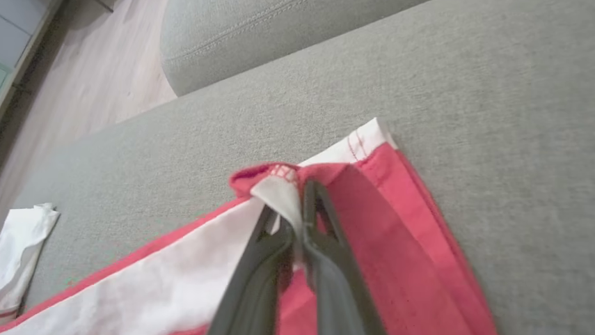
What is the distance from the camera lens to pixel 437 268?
5.36 inches

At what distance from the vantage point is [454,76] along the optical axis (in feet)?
0.589

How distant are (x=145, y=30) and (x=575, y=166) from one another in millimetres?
1636

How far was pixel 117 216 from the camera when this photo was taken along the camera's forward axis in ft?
0.972

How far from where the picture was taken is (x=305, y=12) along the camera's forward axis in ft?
1.213

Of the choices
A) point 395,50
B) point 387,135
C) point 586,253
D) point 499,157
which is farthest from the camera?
point 395,50

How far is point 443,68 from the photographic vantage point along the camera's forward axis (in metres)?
0.187

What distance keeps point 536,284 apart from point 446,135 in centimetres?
7.3

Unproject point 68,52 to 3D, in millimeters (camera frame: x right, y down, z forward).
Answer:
(-1337, -671, 1962)

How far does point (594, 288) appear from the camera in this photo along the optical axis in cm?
11.3

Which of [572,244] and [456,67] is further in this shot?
[456,67]

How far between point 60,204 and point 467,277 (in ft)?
1.354

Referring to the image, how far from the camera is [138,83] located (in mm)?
1281

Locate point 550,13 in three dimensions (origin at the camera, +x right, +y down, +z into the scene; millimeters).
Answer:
(127, -77, 168)

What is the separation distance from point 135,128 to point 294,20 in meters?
0.214

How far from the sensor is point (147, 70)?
4.210ft

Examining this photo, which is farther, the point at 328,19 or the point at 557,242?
the point at 328,19

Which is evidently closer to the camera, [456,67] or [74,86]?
[456,67]

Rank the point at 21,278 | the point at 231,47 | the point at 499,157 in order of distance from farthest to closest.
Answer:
the point at 231,47 → the point at 21,278 → the point at 499,157

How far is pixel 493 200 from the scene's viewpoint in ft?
0.465

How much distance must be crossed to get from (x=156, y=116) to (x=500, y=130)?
32.8 cm

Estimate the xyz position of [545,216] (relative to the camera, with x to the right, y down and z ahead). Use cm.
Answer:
(9.4, 1.9, 13.0)
